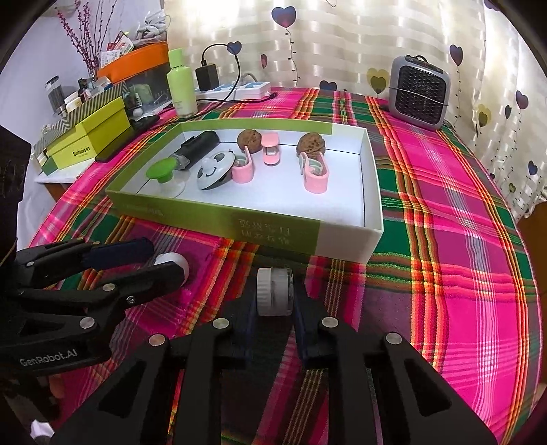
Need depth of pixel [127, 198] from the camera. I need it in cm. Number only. 15.4
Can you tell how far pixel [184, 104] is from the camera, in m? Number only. 0.339
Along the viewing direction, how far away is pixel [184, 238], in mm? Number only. 160
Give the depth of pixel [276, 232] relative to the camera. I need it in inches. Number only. 5.2
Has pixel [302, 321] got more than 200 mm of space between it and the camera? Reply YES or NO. NO.
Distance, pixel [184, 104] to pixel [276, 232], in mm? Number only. 370
